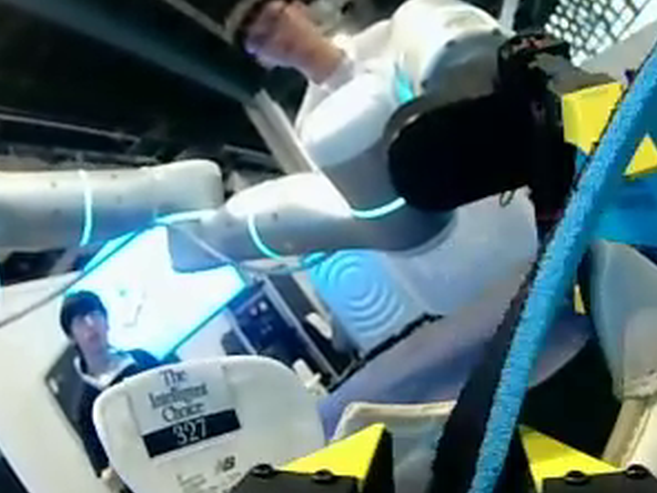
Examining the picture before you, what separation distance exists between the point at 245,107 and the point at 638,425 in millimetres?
7431

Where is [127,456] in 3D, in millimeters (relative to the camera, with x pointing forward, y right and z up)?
(143, -75, -70)

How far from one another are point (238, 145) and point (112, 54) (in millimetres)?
3045

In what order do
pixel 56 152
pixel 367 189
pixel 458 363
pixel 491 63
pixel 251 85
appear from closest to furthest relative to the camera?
pixel 491 63 < pixel 367 189 < pixel 458 363 < pixel 56 152 < pixel 251 85

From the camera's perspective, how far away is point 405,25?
380 millimetres

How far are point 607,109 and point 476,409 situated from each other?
11.8cm

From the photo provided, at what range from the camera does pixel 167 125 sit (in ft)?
22.671

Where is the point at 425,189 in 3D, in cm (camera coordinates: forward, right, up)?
(26.3, 5.5, 3.3)

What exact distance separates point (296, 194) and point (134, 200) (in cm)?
25.6

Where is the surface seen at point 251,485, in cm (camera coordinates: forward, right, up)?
(8.7, -1.8, -4.8)

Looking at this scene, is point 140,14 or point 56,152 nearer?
point 140,14

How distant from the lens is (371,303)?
3.431m

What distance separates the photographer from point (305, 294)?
200.37 inches

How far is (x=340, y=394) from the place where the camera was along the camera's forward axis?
861mm

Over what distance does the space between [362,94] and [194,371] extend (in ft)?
0.951

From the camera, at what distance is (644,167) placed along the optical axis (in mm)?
129

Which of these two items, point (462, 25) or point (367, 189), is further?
point (367, 189)

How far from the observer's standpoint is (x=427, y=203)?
0.881 feet

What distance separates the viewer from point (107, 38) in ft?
14.874

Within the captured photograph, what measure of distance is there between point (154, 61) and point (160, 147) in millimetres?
1881

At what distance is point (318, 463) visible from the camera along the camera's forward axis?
0.099 m

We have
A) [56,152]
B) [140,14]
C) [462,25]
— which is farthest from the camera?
[56,152]

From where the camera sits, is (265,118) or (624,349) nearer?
(624,349)
